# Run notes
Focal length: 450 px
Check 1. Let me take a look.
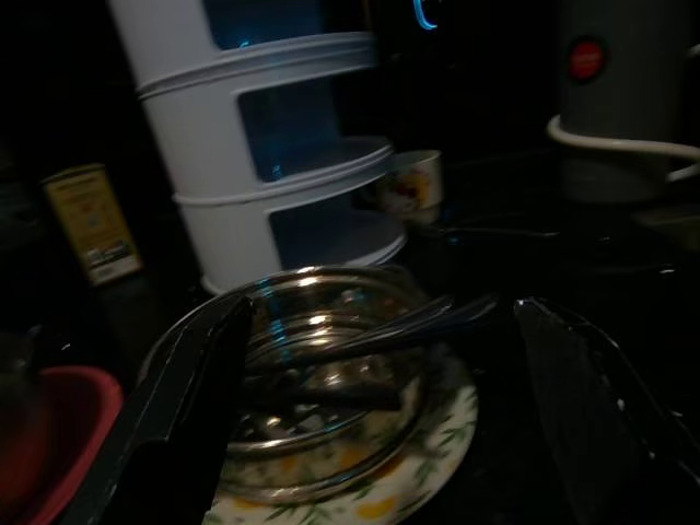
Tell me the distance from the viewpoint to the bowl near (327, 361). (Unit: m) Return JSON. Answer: {"estimate_m": 0.267}
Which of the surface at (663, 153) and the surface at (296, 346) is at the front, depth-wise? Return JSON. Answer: {"estimate": "surface at (296, 346)"}
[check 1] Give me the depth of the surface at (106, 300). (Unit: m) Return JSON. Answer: {"estimate_m": 0.544}
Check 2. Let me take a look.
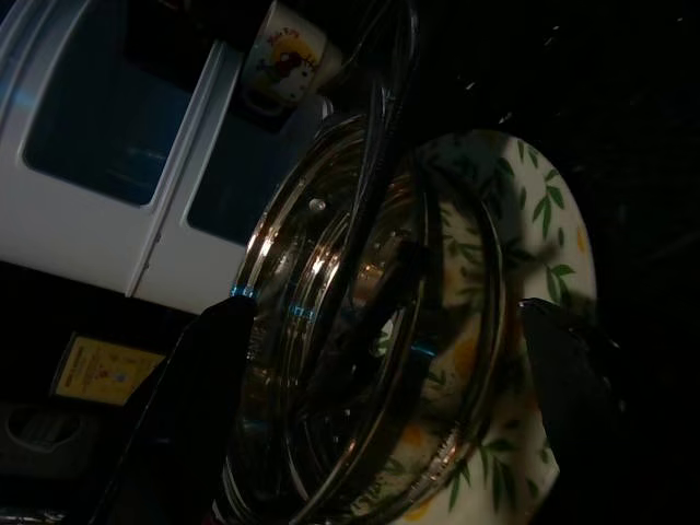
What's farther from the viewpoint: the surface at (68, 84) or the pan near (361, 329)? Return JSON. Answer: {"estimate": "surface at (68, 84)"}
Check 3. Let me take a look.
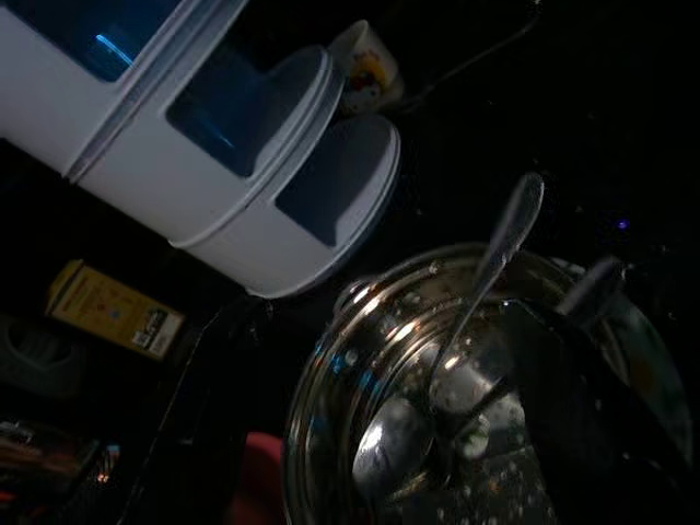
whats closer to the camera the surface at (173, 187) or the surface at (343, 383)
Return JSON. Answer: {"estimate": "surface at (343, 383)"}
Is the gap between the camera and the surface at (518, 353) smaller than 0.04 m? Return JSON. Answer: {"estimate": false}
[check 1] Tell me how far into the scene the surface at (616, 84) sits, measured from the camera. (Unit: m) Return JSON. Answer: {"estimate_m": 0.465}
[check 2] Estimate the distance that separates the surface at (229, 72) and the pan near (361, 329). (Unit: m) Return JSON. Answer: {"estimate_m": 0.284}
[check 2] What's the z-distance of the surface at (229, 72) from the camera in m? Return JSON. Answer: {"estimate_m": 0.345}
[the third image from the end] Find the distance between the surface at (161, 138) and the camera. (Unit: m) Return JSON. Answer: {"estimate_m": 0.416}
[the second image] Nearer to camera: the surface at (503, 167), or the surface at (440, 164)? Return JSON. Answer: {"estimate": "surface at (503, 167)"}
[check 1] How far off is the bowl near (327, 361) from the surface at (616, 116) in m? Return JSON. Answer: {"estimate_m": 0.421}
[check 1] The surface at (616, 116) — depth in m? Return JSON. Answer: {"estimate_m": 0.476}
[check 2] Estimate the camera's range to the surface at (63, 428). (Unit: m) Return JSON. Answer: {"estimate_m": 0.468}
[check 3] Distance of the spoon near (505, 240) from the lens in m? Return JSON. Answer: {"estimate_m": 0.212}
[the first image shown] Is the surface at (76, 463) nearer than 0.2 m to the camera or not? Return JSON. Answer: {"estimate": false}
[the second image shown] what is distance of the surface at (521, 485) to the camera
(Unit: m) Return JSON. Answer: {"estimate_m": 0.122}
